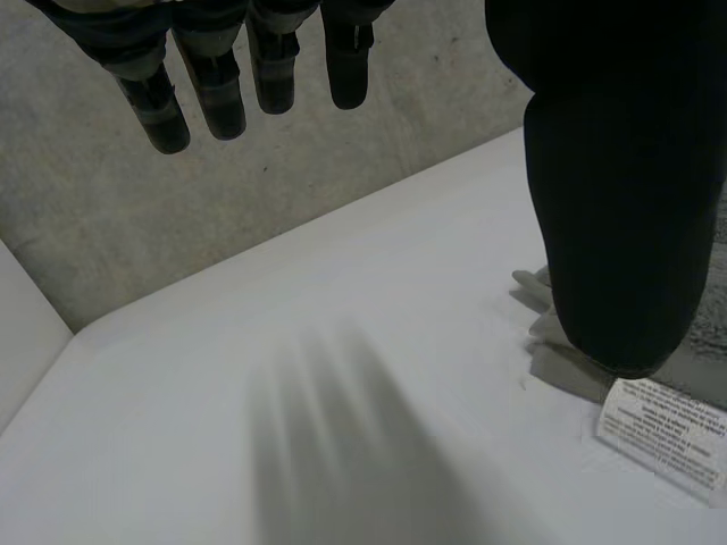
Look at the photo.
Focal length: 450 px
Prompt: Tell me how far into the scene the spot at 302,226 sits, measured from the camera.
(A) 69.3 centimeters
(B) 35.4 centimeters
Response: (A) 69.3 centimeters

Prompt: How far back from the lens is the spot at 39,207?
(A) 255.8 centimeters
(B) 29.0 centimeters
(C) 59.9 centimeters
(D) 123.8 centimeters
Response: (C) 59.9 centimeters

Prompt: The spot at 302,226 and the label near 663,427: distance?
(A) 37.1 centimeters
(B) 15.2 centimeters
(C) 23.8 centimeters
(D) 57.8 centimeters
Response: (D) 57.8 centimeters

